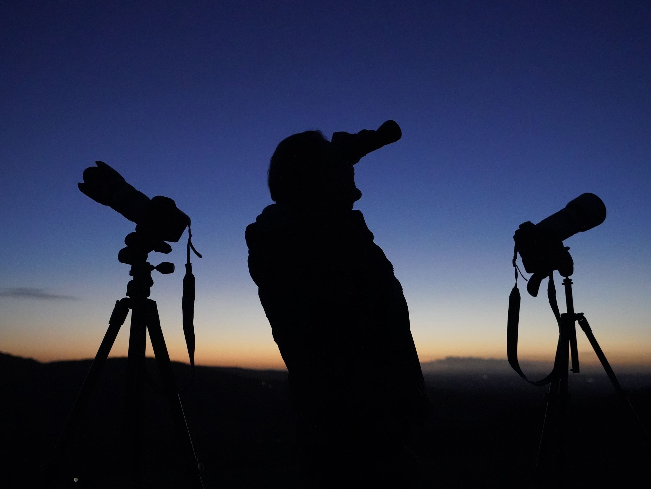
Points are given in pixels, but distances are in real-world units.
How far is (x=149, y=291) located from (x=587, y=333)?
2.65 m

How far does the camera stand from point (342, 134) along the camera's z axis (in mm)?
2320

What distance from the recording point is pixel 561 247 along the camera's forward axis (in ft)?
8.59

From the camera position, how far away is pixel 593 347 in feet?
8.61

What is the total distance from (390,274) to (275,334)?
0.53 m

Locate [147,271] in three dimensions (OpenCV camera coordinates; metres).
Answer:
(-0.98, 0.15, 2.35)

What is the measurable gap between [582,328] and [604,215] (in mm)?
780

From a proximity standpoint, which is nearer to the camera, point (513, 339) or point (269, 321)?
point (269, 321)

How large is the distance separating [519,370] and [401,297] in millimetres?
1335

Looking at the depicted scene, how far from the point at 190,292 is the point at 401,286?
3.88 feet

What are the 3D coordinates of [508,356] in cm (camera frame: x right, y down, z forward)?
(114, 70, 262)

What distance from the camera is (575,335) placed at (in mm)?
2632

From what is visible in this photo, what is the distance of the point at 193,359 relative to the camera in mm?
2296

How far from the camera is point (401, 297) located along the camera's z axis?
1749 mm

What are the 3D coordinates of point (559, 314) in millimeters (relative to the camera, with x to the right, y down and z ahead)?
(1471, 440, 2638)

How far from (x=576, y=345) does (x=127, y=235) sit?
2.76 m

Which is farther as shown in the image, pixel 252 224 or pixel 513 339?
pixel 513 339

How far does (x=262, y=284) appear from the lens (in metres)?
1.76

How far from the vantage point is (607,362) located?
2610 mm

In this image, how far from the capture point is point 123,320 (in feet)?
7.56
